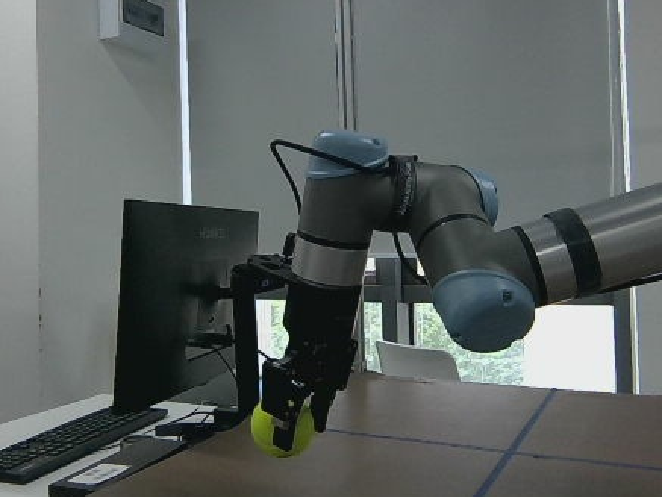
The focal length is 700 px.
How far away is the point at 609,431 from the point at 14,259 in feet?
6.43

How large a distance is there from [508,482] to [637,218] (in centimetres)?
37.7

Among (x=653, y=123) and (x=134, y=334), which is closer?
(x=134, y=334)

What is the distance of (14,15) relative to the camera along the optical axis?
2320mm

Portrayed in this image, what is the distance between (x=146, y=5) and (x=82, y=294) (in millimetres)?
1173

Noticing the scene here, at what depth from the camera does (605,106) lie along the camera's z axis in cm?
244.7

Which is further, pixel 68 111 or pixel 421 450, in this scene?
pixel 68 111

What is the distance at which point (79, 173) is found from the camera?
2.46 meters

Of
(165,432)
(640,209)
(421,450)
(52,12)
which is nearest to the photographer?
(640,209)

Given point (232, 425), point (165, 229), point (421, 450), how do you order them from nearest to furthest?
point (421, 450) < point (165, 229) < point (232, 425)

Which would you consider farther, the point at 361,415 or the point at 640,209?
the point at 361,415

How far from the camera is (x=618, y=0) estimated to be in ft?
7.86

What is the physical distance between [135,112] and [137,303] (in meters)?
1.88

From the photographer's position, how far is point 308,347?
694 millimetres

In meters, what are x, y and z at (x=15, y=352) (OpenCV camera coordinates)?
(-1.047, 0.345, 2.314)

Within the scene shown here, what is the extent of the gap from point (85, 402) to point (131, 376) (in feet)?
2.40

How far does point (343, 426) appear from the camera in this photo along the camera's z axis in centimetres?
105.6

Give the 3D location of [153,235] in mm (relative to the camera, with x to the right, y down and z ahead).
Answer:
(-273, -20, 1074)

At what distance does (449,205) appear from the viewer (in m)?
0.64

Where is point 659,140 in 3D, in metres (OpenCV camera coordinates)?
(1.091, -0.361, 2.367)

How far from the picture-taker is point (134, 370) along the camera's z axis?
1.04m

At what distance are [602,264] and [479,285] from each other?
0.337ft

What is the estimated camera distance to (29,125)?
90.41 inches
